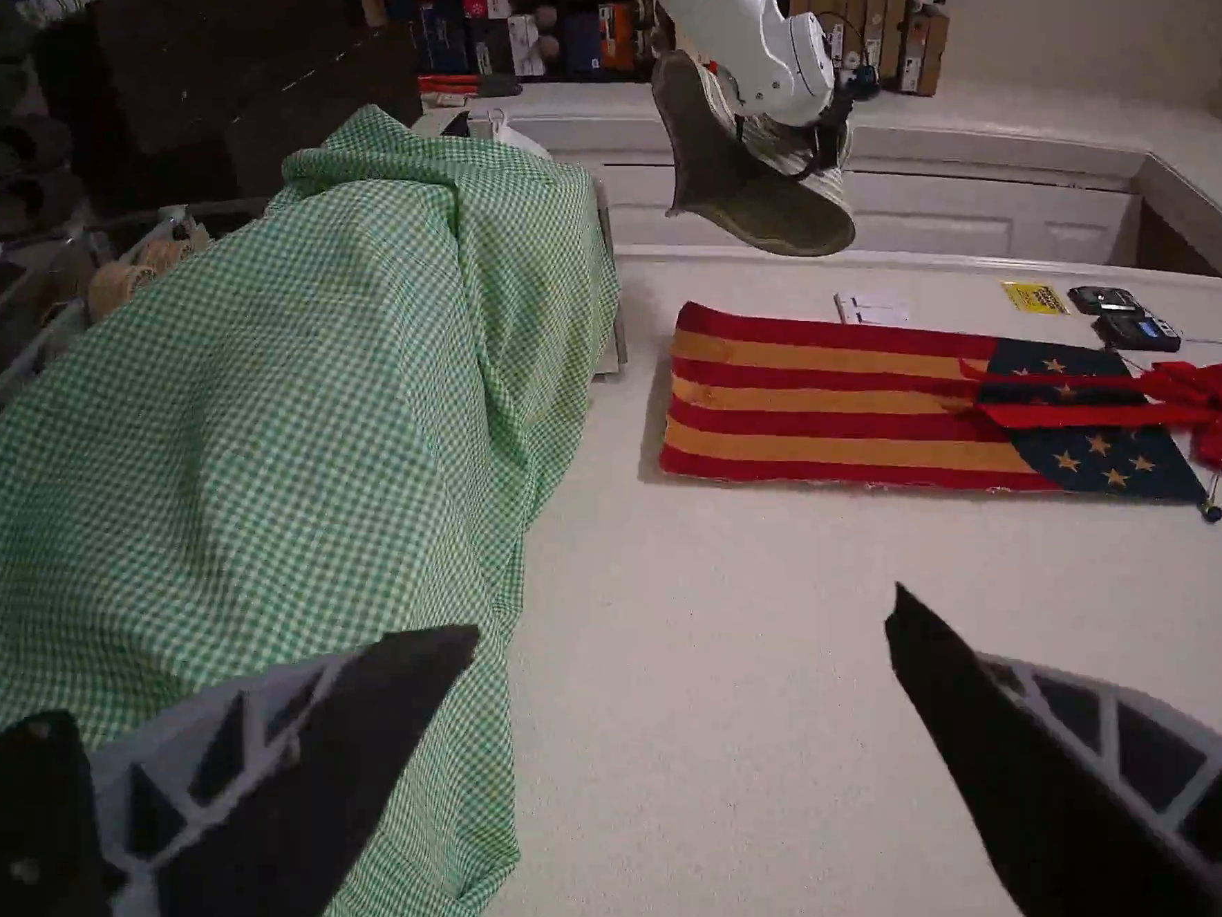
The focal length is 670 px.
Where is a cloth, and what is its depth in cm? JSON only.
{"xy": [771, 397], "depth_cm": 94.6}
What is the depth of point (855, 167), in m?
1.91
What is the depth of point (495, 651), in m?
0.45
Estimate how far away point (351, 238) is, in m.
0.41
